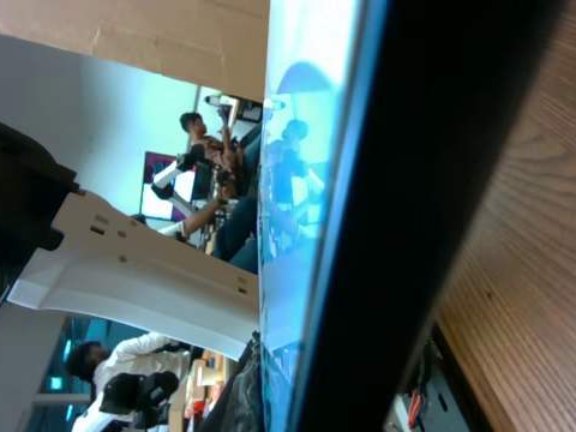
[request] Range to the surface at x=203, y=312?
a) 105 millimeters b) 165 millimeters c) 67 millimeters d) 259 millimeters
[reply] d) 259 millimeters
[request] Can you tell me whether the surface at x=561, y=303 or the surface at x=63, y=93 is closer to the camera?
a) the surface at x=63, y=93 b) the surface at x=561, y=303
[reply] b) the surface at x=561, y=303
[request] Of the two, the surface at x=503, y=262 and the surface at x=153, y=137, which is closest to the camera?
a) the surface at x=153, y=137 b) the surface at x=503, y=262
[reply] b) the surface at x=503, y=262
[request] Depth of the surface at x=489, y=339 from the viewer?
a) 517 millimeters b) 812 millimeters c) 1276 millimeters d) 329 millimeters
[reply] d) 329 millimeters
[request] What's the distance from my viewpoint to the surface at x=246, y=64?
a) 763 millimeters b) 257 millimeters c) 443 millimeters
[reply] a) 763 millimeters
